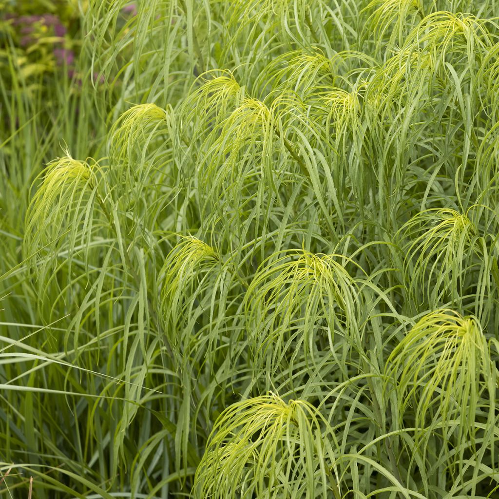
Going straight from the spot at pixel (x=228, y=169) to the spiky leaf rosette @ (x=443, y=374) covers 1.7 feet.
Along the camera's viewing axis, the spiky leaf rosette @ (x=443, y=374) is 4.4 feet out.
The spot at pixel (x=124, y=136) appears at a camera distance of 5.8 feet.
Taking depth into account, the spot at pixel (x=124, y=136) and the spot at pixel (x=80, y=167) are 0.3 feet apart.
